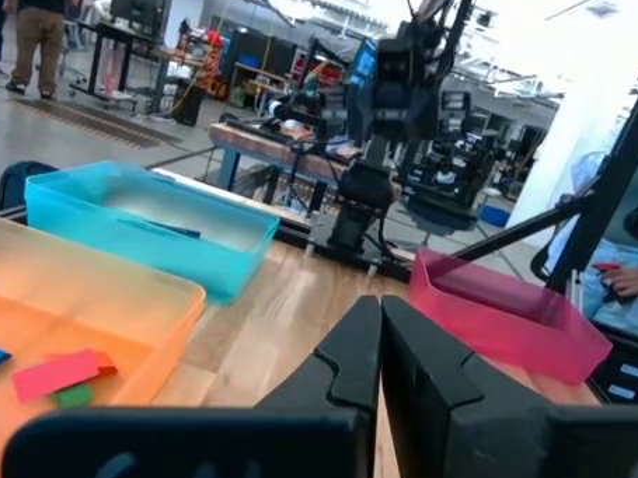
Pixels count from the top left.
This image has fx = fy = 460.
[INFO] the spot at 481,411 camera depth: 6 cm.
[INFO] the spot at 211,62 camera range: 460 cm.
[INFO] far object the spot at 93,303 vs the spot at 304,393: The spot at 93,303.
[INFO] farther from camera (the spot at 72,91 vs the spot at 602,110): The spot at 72,91.
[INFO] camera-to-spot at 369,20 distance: 426 cm.
